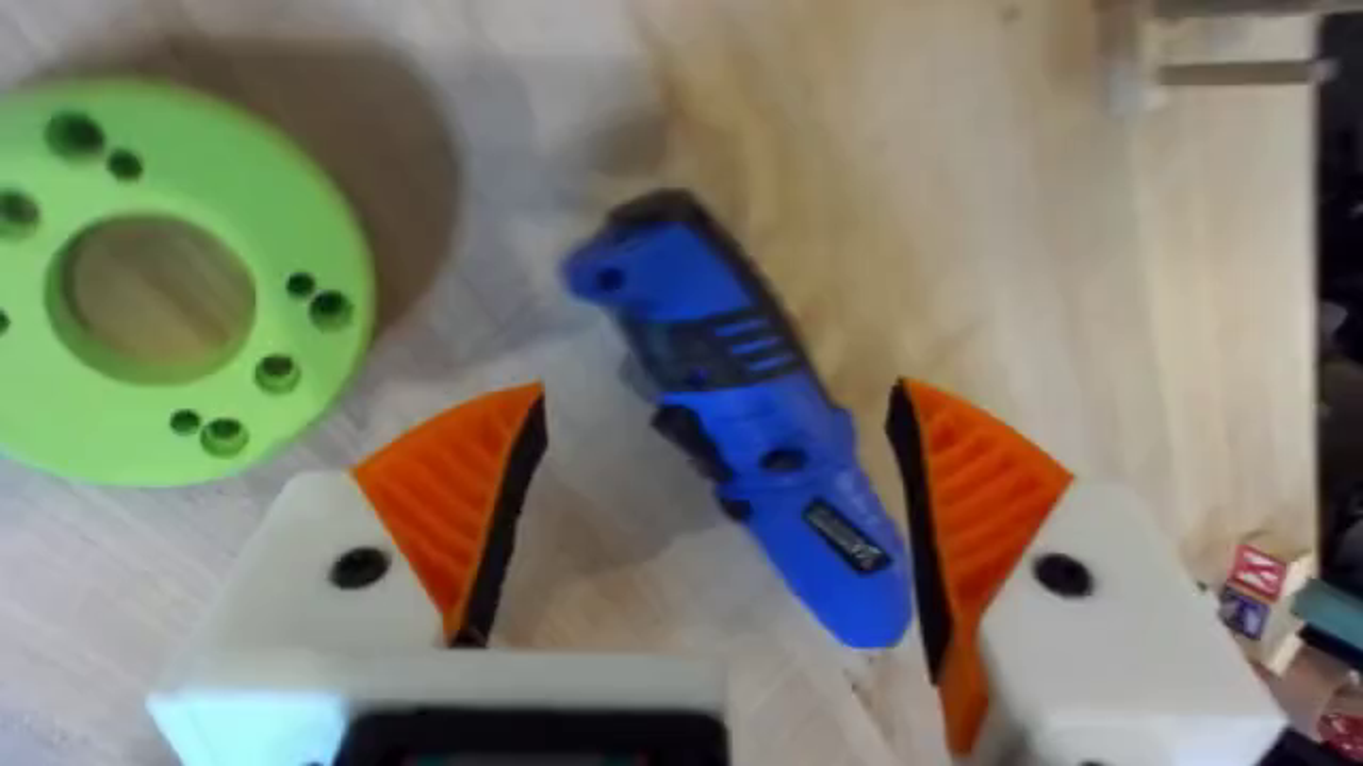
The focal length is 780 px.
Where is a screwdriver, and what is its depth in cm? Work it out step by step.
Position in the image: (744, 411)
Edges: (696, 464), (821, 383)
Size in pixels = √((821 - 696)² + (464 - 383)²) = 149 px
True size ≈ 4.6 cm
Distance = focal length · true size / size in pixels = 780 · 4.6 / 149 = 24.1 cm
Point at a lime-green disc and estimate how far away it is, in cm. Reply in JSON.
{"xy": [160, 301], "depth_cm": 18.4}
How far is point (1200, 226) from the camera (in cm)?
38.5
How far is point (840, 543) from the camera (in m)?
0.257
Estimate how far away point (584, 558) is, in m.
0.269
